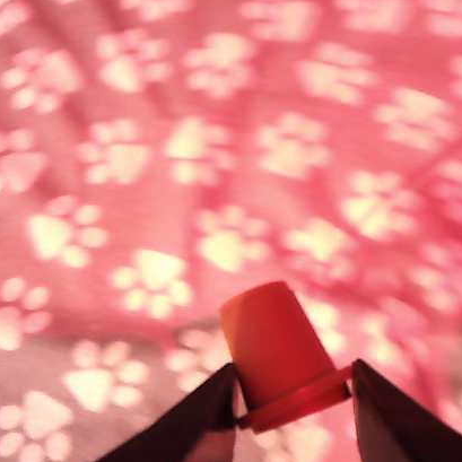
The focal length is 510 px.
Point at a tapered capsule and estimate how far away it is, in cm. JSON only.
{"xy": [276, 351], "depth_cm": 11.8}
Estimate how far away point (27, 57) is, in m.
0.242
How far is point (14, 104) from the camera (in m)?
0.238
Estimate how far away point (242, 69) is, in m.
0.246
